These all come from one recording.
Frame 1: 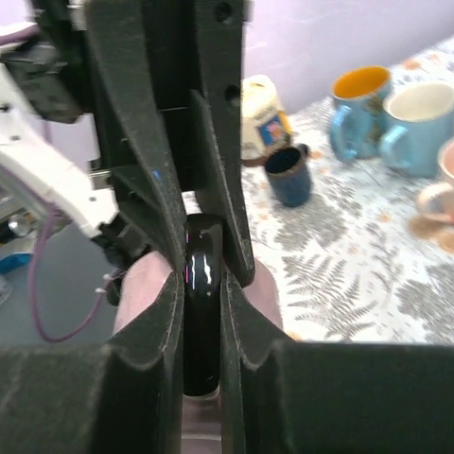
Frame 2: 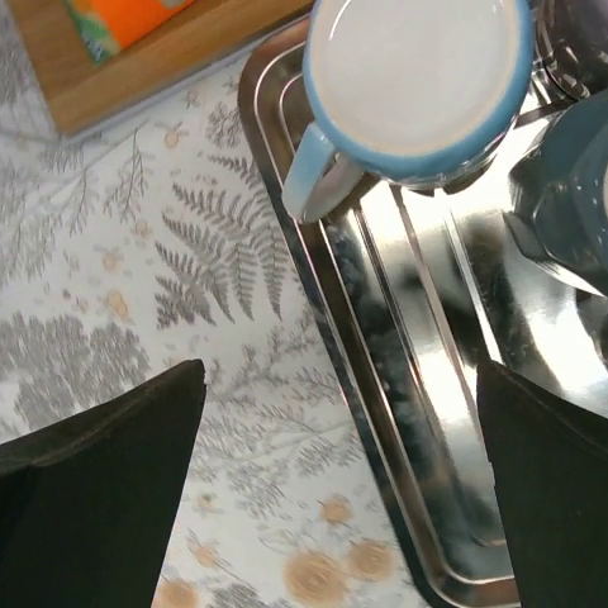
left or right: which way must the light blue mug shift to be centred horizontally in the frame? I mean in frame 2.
left
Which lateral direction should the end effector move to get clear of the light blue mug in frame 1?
left
